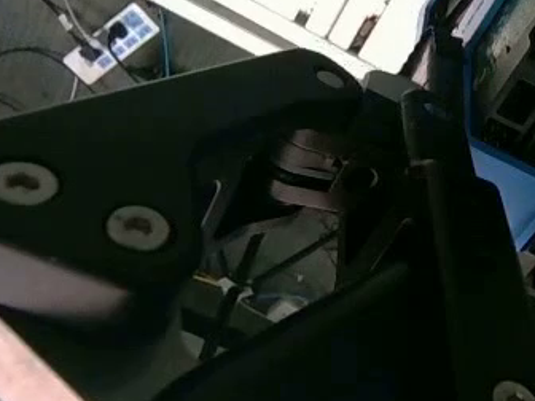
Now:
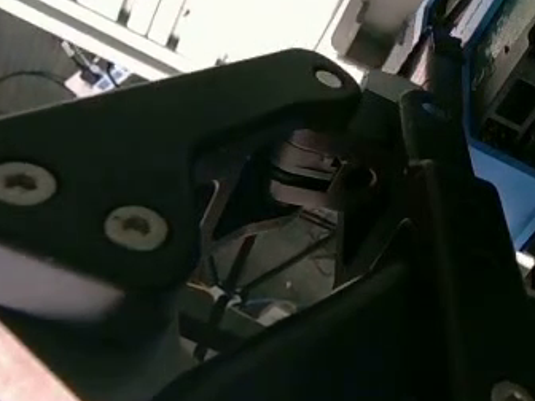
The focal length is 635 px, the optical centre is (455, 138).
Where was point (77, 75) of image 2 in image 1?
[75, 51]
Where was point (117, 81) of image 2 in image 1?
[119, 58]
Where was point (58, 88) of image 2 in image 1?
[55, 65]
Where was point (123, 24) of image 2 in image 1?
out of view
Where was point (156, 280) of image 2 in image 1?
on the gripper
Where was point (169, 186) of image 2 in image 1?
on the gripper
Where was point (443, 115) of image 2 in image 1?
on the gripper
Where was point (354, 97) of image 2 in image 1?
on the gripper
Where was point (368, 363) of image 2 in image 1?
on the gripper
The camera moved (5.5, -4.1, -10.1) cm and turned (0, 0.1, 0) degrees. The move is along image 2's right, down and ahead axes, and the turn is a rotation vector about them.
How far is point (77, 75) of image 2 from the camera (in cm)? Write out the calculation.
Same point in image 1: (75, 51)
Lens distortion: small
Without the rotation = (75, 51) rotated by (0, -0.1, 0) degrees = (73, 51)
Parallax in y = 51 - 75 = -24 px
Pixels from centre = 51 - 138 = -87 px
Depth = (focal length * move down - pixels from centre * move ahead) / parallax = (635 * (-4.1) - (-87) * (-10.1)) / (-24) = (-2603.5 - 878.7) / (-24) = -3482.2 / (-24) = 145.1 cm
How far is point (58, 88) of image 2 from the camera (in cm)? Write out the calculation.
Same point in image 1: (55, 65)
Lens distortion: too large to triangulate
Depth by eye ≈ 147.4 cm
